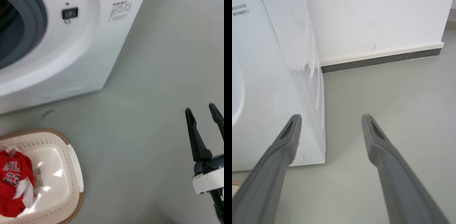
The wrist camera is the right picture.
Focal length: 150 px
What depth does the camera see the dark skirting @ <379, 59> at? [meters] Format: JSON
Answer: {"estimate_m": 0.90}
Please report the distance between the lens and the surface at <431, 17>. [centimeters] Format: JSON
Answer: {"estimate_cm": 77}
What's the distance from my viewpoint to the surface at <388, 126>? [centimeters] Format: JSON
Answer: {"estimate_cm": 62}
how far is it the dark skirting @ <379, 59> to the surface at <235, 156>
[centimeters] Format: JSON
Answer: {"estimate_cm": 84}
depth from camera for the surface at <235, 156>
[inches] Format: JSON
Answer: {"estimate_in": 17}
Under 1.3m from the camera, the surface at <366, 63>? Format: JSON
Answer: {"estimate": true}
